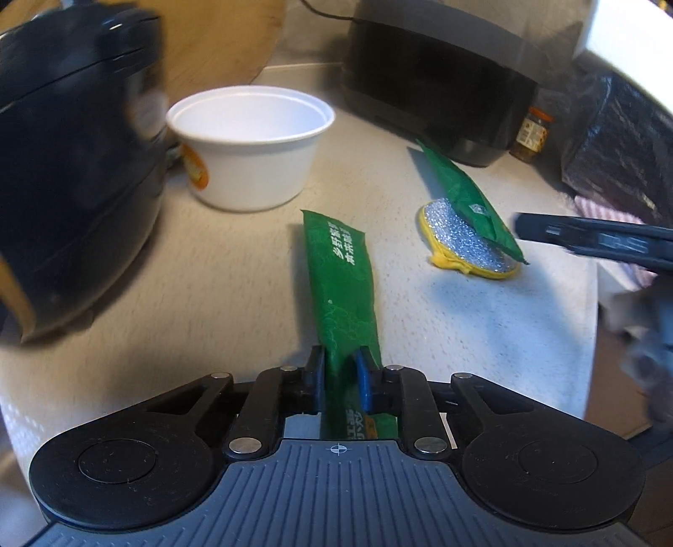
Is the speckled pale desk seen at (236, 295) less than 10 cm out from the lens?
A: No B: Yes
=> A: No
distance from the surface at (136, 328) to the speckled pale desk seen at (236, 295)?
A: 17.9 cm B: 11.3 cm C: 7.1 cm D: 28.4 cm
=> C: 7.1 cm
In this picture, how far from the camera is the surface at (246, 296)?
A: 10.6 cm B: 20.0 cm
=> B: 20.0 cm
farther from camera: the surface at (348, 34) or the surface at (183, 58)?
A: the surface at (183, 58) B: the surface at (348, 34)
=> B: the surface at (348, 34)
